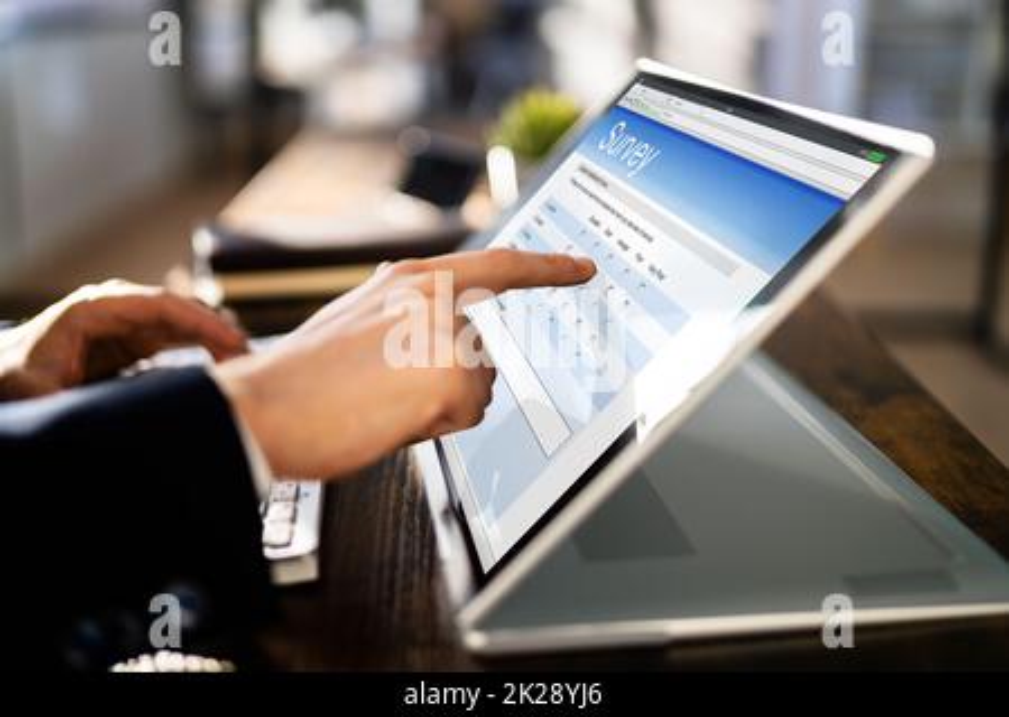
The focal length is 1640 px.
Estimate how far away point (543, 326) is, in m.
0.872
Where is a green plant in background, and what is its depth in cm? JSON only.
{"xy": [534, 124], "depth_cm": 201.9}
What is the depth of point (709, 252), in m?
0.772
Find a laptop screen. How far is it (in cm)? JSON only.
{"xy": [649, 287], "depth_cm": 79.3}
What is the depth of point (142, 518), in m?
0.699
